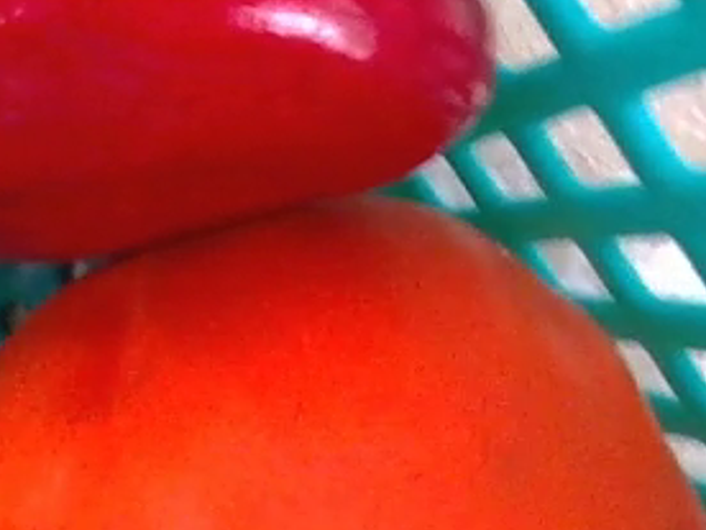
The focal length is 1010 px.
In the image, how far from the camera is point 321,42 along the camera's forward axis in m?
0.063

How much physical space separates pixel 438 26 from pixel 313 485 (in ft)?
0.103

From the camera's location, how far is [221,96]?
0.063 m

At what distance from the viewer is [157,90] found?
6.2 cm

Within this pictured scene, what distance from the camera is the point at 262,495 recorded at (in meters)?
0.066

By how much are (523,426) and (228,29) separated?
1.37 inches

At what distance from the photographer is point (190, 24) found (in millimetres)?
60

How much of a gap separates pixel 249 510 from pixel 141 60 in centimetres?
2.9

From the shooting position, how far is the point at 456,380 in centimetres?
7.3

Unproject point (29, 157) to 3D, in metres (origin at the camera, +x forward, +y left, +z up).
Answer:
(0.063, 0.021, 0.007)

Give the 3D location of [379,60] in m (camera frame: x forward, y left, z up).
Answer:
(0.065, -0.002, 0.013)

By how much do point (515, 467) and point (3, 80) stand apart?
4.3cm

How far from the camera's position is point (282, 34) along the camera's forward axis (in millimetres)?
62

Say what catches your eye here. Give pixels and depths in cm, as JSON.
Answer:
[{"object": "orange fruit", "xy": [318, 526], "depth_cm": 6.5}]

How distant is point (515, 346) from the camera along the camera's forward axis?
3.02 inches
